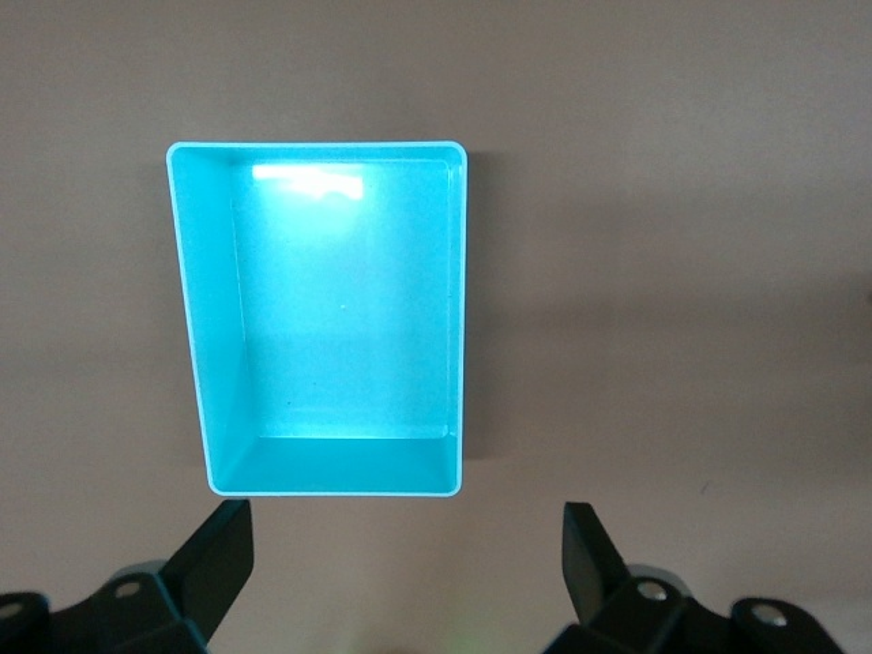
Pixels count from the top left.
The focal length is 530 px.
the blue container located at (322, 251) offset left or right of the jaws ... left 4.4 in
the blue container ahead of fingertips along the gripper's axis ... 15.3 in
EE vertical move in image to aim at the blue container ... up
